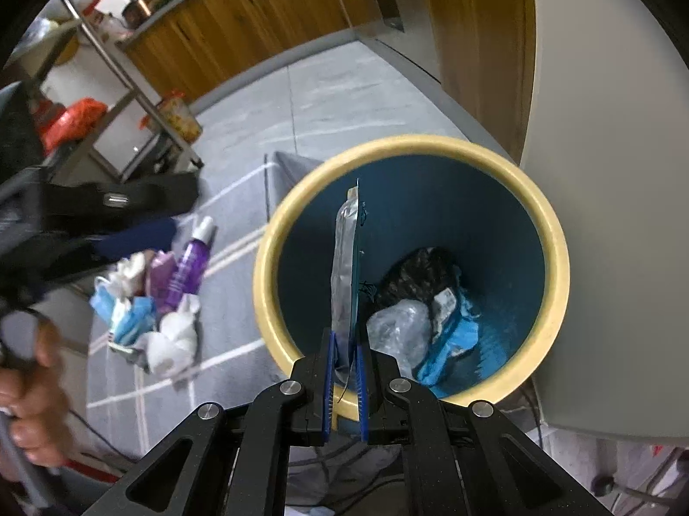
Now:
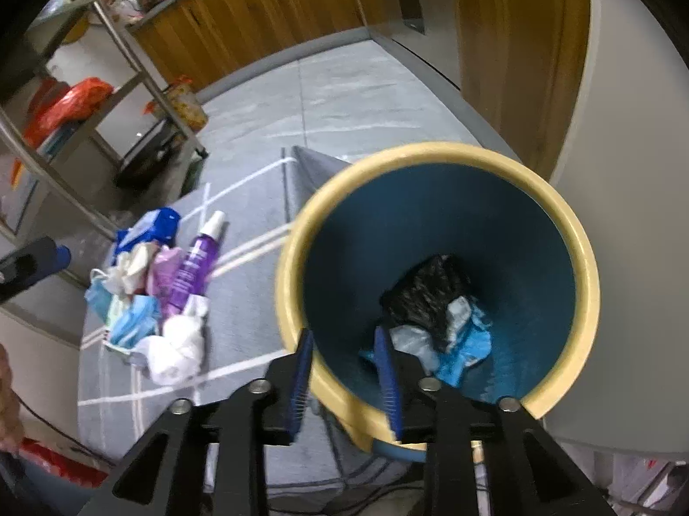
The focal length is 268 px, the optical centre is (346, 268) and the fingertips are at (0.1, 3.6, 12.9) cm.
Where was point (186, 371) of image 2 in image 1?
[180, 363]
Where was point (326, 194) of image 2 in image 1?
[298, 193]
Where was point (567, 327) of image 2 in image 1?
[537, 306]
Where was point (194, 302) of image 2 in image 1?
[187, 300]
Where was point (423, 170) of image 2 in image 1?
[391, 163]
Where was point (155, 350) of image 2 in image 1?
[153, 345]
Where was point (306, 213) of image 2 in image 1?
[280, 211]
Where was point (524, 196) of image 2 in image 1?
[493, 181]
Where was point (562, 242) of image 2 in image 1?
[532, 224]
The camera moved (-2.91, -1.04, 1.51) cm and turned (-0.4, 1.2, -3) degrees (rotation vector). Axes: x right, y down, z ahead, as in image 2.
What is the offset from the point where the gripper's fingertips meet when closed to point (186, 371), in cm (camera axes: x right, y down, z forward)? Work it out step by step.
Same point in image 1: (180, 363)
Lens distortion: too large to triangulate
Estimated depth: about 20.3 cm
Right of the camera: about -15.0 cm
Down from the camera: about 9.6 cm
From the fingertips = (right, down, depth) - fingertips = (-15.0, 9.6, 20.3) - (0.1, 3.6, 12.9) = (-15.1, 6.0, 7.4) cm
Would closing now pinch that exact spot? no
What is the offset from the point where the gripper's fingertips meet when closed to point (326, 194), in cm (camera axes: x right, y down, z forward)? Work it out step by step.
Same point in image 1: (298, 193)
Lens distortion: small
With the camera's turn undone = (298, 193) rotated by (0.4, -1.2, 3) degrees = (296, 188)
Parallax in x = 296 - 326 = -30 px
Pixels from centre = 296 - 346 = -50 px
Depth = (focal length * move right - pixels from centre * move ahead) / parallax = (268 * (-2.91) - (-50) * 1.51) / (-30) = (-779.88 - (-75.5)) / (-30) = -704.38 / (-30) = 23.5 cm
Right of the camera: about -1.9 cm
Down from the camera: about -6.7 cm
From the fingertips = (right, down, depth) - fingertips = (-1.9, -6.7, 23.5) - (0.1, 3.6, 12.9) = (-2.0, -10.3, 10.6) cm
Would closing now pinch that exact spot? no
